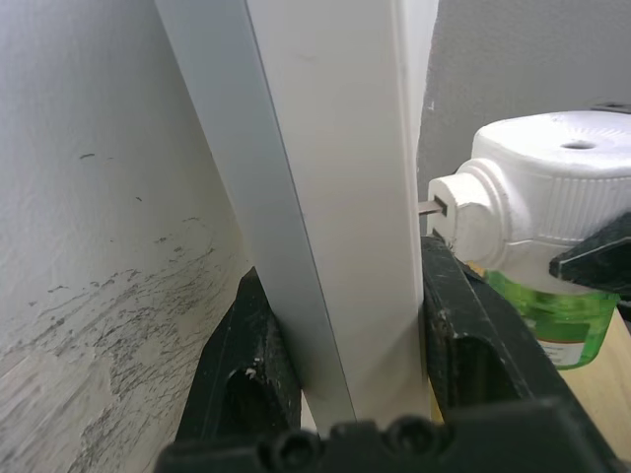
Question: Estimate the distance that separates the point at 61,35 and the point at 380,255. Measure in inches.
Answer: 2.8 in

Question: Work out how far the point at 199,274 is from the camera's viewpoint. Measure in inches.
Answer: 4.5 in

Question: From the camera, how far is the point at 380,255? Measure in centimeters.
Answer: 6.1 cm

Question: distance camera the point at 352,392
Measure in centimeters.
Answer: 7.5 cm

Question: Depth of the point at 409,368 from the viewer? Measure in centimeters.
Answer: 7.3 cm

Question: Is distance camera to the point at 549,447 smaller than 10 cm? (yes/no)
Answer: Yes

